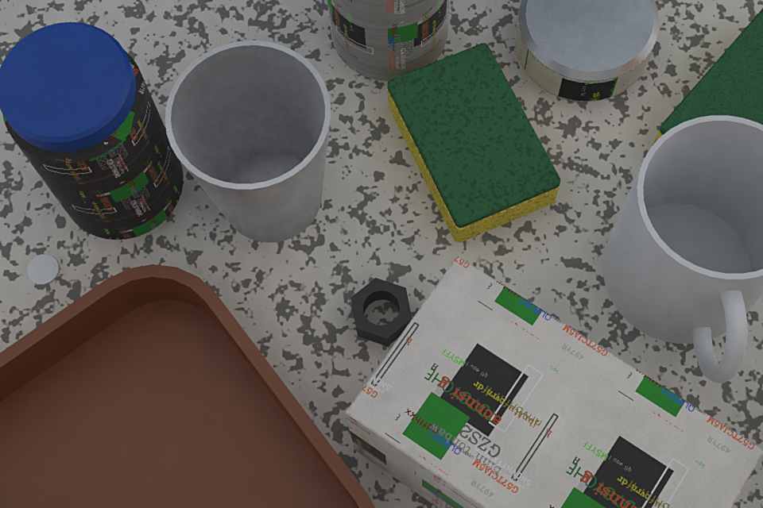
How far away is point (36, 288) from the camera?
0.701 meters

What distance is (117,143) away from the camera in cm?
60.3

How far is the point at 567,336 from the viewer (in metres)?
0.582

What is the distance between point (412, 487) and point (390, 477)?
1.7 centimetres

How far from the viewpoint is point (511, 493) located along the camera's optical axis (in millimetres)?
557

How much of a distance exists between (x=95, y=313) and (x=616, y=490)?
0.301 meters

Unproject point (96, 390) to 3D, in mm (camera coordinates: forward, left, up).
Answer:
(675, 162, -78)

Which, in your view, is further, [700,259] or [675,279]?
[700,259]

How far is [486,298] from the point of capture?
590mm

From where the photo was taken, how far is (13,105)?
0.590 m

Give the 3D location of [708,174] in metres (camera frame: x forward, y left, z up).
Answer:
(0.661, -0.183, 0.045)

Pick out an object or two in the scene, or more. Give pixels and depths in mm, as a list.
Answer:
- coin [43,269]: 703 mm
- jar [91,129]: 585 mm

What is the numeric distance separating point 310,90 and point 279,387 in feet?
0.527

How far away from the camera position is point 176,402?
0.672 meters

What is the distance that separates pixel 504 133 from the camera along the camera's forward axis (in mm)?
693

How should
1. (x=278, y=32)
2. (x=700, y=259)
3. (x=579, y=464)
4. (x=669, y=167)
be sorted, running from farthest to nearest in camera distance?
(x=278, y=32) > (x=700, y=259) > (x=669, y=167) > (x=579, y=464)

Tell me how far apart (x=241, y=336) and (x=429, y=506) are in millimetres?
139

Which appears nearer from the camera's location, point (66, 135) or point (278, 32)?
point (66, 135)
